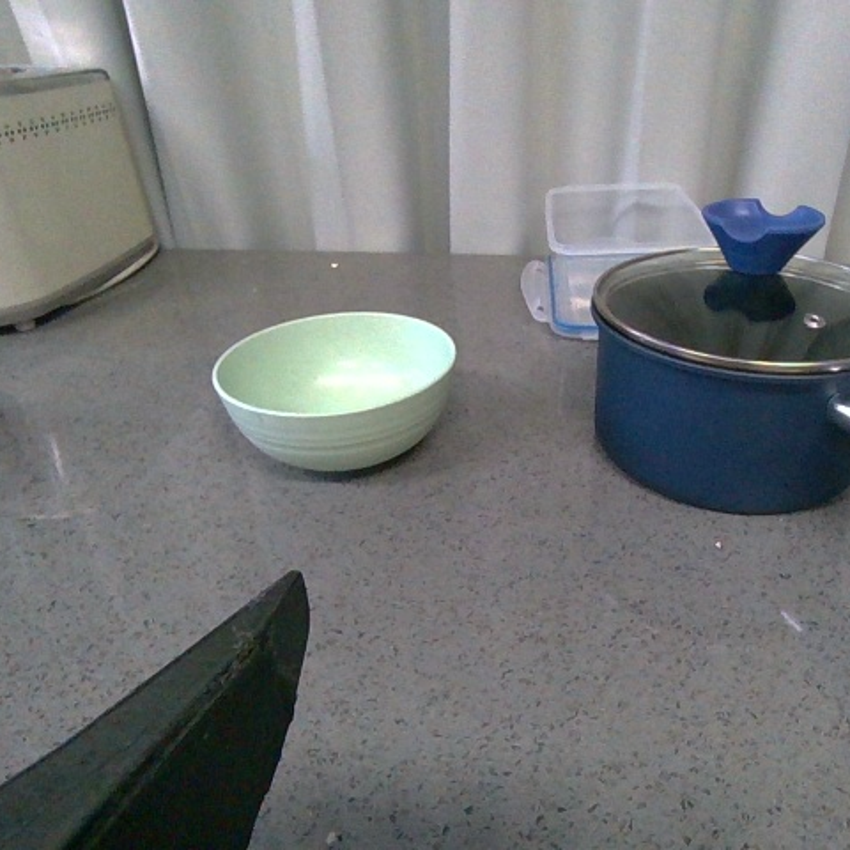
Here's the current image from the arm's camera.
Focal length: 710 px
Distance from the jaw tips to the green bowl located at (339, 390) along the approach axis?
Roughly 335 millimetres
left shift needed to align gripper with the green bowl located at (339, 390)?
Yes
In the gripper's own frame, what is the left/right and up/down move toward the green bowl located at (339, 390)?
Left: 131 millimetres, down: 136 millimetres
